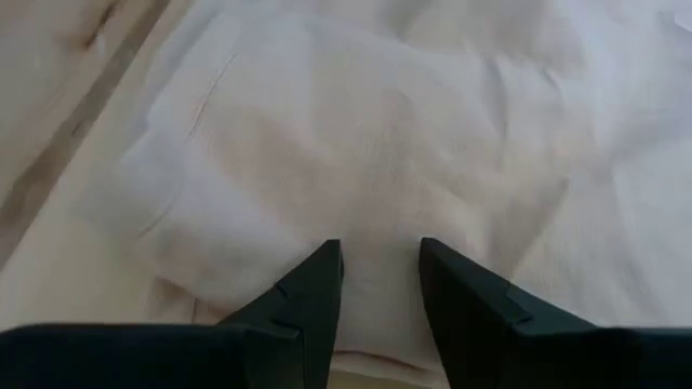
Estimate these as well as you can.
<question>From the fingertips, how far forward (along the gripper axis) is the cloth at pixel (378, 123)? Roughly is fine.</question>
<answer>4 cm</answer>
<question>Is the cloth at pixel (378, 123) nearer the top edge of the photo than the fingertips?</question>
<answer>yes</answer>
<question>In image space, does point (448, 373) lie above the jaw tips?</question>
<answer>no</answer>
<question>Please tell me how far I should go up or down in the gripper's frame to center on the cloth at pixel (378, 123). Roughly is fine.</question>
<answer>up: 4 cm</answer>
